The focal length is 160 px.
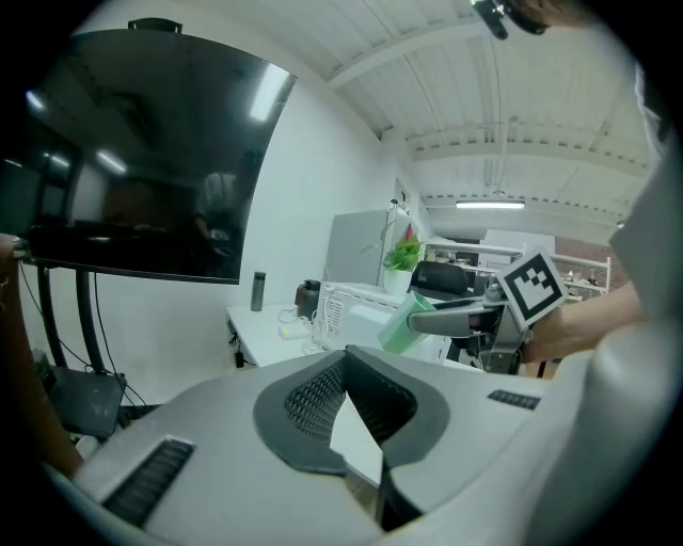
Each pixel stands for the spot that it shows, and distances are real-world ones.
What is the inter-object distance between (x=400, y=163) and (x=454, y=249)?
2355 millimetres

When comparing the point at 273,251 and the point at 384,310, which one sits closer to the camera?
the point at 384,310

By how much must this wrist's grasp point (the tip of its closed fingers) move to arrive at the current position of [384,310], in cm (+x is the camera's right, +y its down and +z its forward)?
(10.5, 5.7, 31.9)

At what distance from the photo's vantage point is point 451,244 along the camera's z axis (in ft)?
9.78

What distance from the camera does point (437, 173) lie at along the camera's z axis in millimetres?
2261

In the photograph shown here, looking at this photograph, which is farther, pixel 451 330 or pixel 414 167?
pixel 414 167

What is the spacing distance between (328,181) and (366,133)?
904 millimetres

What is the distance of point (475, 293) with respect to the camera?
7.119 ft

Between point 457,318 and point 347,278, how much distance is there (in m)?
0.97

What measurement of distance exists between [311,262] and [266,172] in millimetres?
682

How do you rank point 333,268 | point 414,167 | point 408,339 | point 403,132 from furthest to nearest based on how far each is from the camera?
1. point 414,167
2. point 403,132
3. point 333,268
4. point 408,339

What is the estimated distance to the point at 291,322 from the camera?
0.74m

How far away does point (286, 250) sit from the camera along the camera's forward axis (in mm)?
1026

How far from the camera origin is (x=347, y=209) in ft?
4.56

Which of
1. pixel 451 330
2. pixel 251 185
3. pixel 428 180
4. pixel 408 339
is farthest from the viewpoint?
pixel 428 180

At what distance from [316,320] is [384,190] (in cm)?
153.6

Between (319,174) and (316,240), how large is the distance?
1.688 feet

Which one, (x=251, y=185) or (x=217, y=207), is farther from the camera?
(x=251, y=185)

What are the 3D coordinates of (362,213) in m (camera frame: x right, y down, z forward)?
(0.129, -0.397, 1.077)

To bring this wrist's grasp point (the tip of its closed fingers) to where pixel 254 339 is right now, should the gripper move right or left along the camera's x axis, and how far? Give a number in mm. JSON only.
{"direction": "left", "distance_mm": 342}

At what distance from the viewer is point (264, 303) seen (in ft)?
3.14

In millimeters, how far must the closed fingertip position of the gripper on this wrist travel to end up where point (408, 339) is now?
131

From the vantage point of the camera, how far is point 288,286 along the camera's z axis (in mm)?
1075

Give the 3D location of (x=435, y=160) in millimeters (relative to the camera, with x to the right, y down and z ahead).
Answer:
(1262, -1516, 1776)

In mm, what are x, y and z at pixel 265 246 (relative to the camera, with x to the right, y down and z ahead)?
(-475, -146, 914)

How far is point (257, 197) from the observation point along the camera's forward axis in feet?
2.71

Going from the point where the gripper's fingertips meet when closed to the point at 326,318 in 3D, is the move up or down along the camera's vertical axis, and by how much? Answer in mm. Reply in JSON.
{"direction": "down", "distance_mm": 116}
